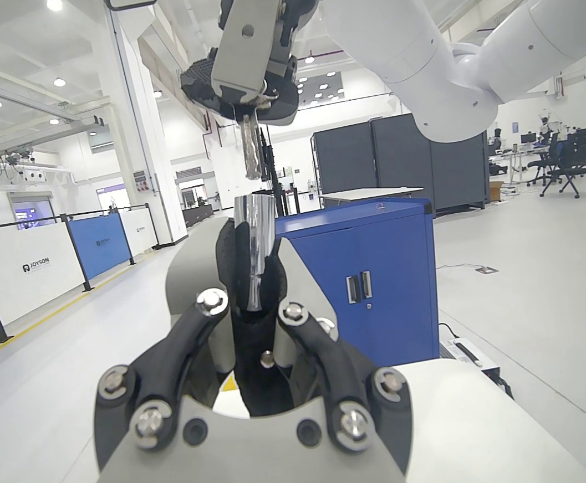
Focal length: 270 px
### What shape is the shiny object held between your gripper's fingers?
A cylinder

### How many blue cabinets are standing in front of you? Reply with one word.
One

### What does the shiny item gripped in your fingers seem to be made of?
It seems to be made of polished metal.

### Which is nearest the camera out of the point at <173, 230> and the point at <526, 275>?
The point at <526, 275> is closer.

### For this photo, is the glossy pale floor located at <526, 292> or the blue metal cabinet located at <377, 259> closer to the camera?
The blue metal cabinet is closer.

### the depth at the point at <357, 110>?
It's roughly 6.65 m from the lens.

### Tell me the distance between the camera and the point at <126, 274>.
Close to 4.18 m.

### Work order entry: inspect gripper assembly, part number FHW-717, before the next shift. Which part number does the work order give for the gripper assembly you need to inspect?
The work order gives the part number as FHW-717.

